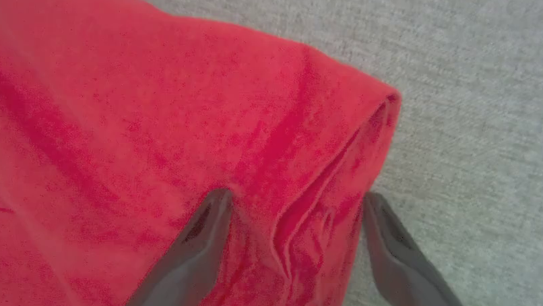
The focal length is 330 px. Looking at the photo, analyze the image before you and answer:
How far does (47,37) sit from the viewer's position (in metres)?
0.107

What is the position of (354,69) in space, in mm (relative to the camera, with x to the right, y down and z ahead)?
(24, -24, 95)

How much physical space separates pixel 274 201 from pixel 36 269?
0.083 metres

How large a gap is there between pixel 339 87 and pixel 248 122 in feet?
0.091

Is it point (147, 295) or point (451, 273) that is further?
point (451, 273)

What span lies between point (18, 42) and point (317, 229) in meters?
0.112

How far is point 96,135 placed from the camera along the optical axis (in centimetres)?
10.5

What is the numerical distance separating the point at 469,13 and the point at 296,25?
0.049 meters

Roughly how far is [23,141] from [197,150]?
58mm

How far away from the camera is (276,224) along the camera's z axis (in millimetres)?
92

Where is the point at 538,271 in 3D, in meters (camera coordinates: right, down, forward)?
(0.073, 0.032, 0.086)

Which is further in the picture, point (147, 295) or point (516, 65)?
point (516, 65)

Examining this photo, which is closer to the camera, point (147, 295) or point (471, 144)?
point (147, 295)

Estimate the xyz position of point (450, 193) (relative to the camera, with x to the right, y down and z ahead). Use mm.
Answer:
(50, 11, 91)

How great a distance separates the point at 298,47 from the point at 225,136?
3.4cm

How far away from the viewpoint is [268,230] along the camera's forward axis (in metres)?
0.093

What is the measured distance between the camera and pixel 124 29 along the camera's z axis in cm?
10.4

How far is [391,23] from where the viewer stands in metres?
0.096

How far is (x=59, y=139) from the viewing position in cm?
10.8

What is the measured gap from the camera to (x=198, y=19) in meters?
0.104

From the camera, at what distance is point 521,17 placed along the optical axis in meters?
0.091
